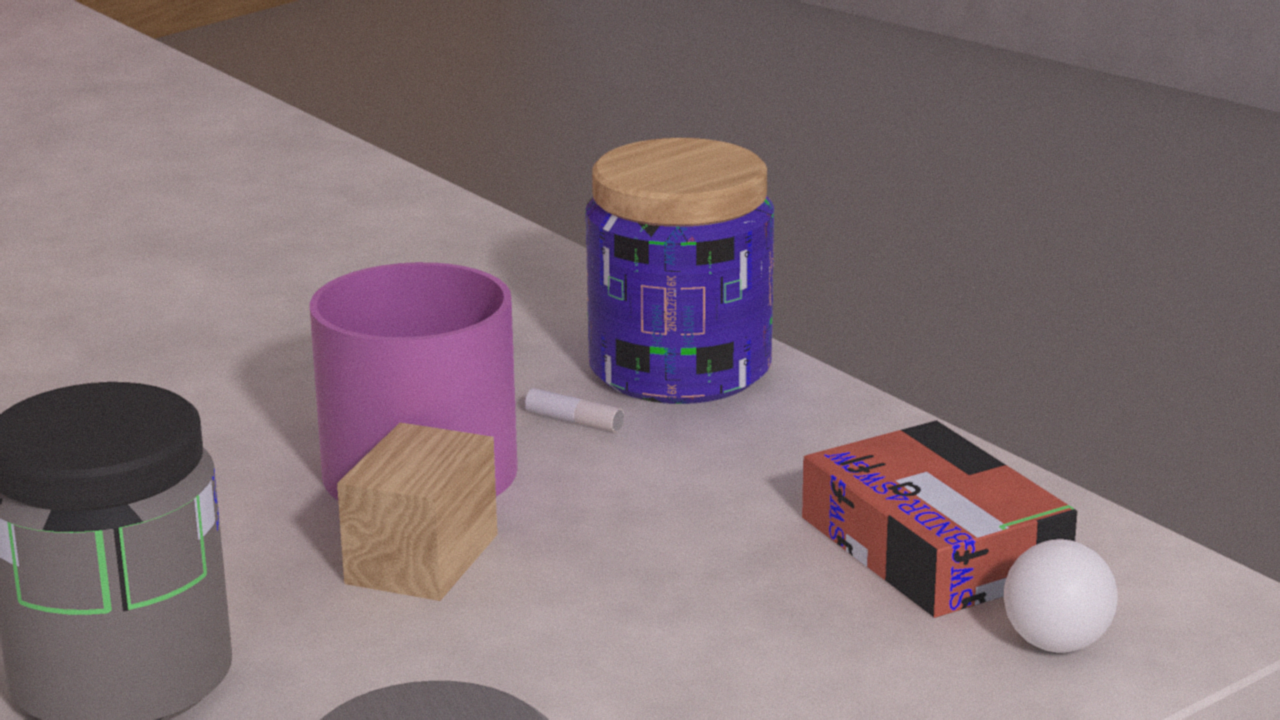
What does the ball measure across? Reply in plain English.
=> Around 3.9cm across.
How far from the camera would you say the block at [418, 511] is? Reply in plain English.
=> The camera is 86.2cm from the block at [418, 511].
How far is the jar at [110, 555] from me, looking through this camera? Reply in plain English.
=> About 76.3cm.
